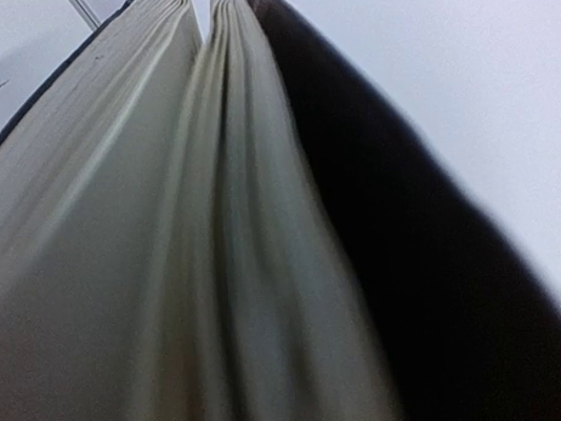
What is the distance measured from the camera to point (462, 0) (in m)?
0.443

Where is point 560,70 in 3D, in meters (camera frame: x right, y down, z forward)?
(0.395, -0.202, 0.472)

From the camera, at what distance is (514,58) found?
477 mm

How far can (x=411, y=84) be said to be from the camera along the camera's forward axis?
0.527m

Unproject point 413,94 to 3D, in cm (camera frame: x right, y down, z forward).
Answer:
(18.2, -16.1, 53.4)

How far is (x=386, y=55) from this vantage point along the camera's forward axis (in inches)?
19.90

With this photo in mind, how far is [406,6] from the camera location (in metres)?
0.461

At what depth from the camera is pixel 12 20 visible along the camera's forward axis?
349mm

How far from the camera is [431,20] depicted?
46.7 cm

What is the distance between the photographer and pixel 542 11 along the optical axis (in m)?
0.428

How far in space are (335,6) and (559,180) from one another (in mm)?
456

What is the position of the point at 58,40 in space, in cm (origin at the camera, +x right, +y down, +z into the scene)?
(-25.6, -20.0, 40.7)

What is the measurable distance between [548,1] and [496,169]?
271 millimetres

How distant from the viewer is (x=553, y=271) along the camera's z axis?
2.322ft

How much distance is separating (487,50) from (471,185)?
22.2cm
